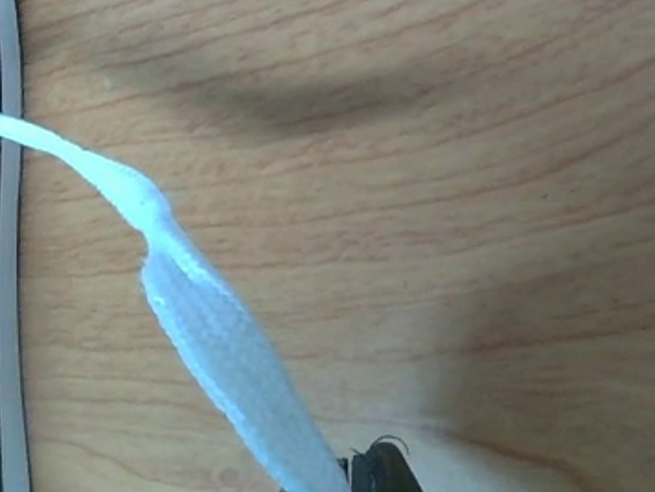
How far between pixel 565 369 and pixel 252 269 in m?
0.06

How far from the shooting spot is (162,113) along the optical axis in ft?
0.46

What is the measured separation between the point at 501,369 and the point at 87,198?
9.3 centimetres

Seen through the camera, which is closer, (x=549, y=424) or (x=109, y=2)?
(x=549, y=424)

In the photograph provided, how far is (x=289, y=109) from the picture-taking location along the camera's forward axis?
0.12 m

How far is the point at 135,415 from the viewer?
145 mm

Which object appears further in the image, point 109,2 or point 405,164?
point 109,2

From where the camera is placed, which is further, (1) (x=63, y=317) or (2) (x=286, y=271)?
(1) (x=63, y=317)

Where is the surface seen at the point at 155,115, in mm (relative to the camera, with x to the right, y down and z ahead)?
(-34, -26, 141)

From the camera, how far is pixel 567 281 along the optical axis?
101 mm

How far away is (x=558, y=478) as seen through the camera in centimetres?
10.2

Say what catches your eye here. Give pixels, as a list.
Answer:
- white lace (214, 330)

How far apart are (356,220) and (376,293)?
1.2 centimetres

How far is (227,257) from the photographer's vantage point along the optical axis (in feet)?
0.43

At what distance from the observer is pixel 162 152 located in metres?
0.14

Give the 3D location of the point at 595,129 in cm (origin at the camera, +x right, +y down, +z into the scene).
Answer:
(3.7, -1.6, 9.9)

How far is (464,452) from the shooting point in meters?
0.11

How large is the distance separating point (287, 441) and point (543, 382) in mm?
40
